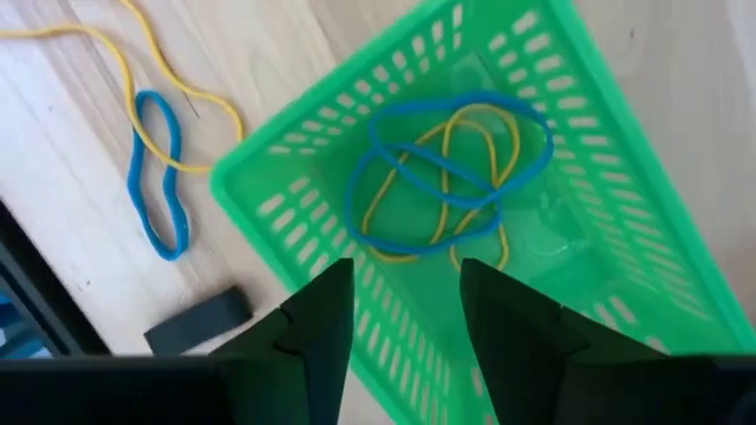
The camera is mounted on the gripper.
Prompt: how much distance between gripper fingers and the green basket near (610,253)
Use cm. Reply in plain English.
Response: 10.2cm away.

Prompt: Current distance from fingertips to the blue strap near (169,254)? Use cm. Reply in plain English.
Response: 13.2cm away.

